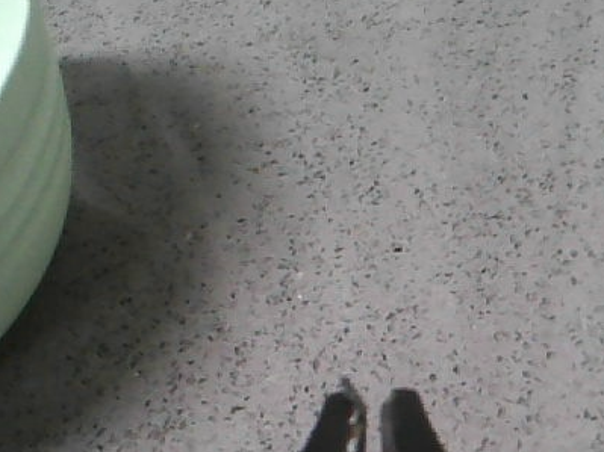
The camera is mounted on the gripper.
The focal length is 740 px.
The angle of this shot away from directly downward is 41 deg.
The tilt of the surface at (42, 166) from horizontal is 75 deg.
